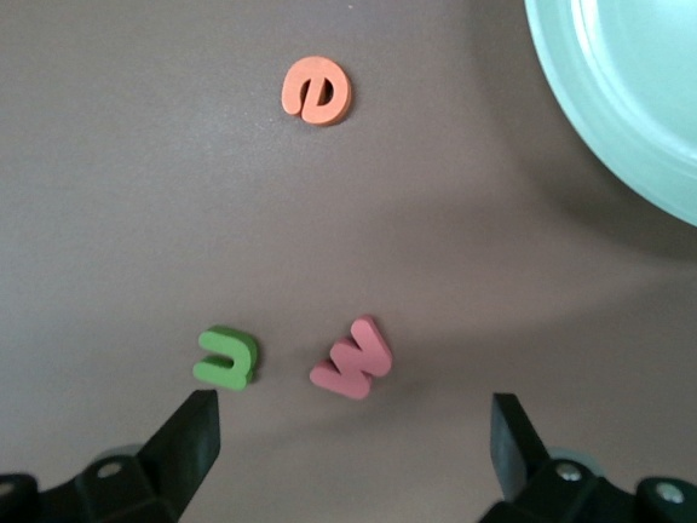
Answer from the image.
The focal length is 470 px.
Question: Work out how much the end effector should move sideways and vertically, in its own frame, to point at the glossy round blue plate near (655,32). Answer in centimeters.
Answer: right by 10.6 cm; up by 13.1 cm

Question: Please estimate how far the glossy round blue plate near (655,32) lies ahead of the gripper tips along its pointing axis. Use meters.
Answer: 0.017 m

